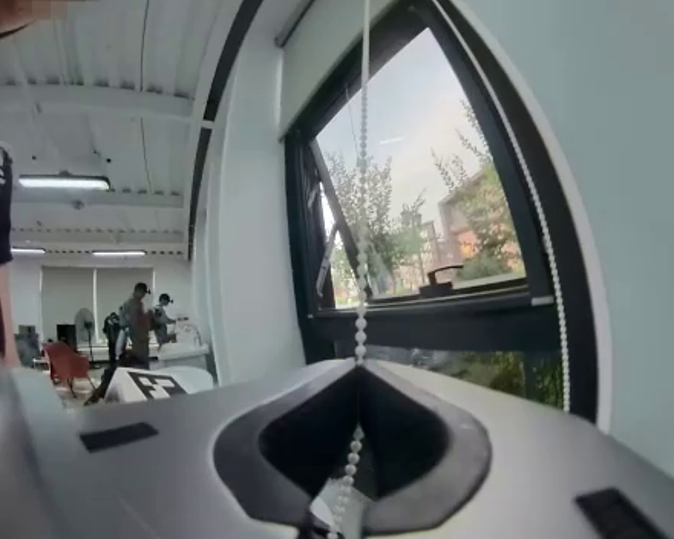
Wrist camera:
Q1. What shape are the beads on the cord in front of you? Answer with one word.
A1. Round

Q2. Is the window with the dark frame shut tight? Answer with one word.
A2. No

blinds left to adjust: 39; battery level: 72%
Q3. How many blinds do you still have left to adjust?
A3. You have 39 blinds left to adjust.

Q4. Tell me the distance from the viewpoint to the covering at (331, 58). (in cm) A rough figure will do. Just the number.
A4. 57

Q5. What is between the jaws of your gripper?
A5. A white beaded chain is between the jaws of your gripper.

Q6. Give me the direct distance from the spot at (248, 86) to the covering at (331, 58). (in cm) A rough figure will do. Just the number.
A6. 46

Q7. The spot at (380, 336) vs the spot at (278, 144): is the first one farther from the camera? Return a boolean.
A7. false

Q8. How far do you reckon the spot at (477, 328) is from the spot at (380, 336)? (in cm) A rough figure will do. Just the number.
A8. 24

